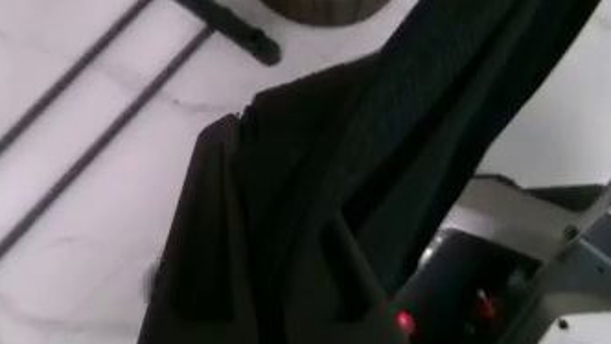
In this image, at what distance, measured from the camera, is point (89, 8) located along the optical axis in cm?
111.2

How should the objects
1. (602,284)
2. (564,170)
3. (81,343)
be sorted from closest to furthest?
(602,284), (81,343), (564,170)

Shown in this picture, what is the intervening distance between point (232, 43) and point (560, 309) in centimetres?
76.6

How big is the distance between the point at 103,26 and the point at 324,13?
41.9 centimetres

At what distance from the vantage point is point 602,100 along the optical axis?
1.091m

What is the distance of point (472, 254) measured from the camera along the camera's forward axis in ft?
2.369

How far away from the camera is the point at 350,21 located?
3.585ft

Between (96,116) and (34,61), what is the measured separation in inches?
7.19

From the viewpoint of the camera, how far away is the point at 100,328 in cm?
90.8

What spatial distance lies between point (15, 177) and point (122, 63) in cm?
28.5

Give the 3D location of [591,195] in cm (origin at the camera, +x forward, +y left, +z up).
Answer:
(77.1, -32.7, -2.7)

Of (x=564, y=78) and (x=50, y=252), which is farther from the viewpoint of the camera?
(x=564, y=78)

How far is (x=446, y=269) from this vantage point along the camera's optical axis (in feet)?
2.335

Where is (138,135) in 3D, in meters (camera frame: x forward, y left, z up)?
(1.024, 0.292, 0.064)

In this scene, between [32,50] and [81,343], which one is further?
[32,50]

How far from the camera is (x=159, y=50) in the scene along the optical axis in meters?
1.084

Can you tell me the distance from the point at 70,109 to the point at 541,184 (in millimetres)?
803

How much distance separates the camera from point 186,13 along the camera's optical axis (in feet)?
3.642

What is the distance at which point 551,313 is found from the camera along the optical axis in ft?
1.575

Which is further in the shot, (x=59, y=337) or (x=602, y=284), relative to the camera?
(x=59, y=337)

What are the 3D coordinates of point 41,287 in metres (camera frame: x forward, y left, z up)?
(0.922, 0.428, -0.191)

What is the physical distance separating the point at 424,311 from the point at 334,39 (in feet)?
1.888

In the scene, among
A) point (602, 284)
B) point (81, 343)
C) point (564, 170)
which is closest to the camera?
point (602, 284)
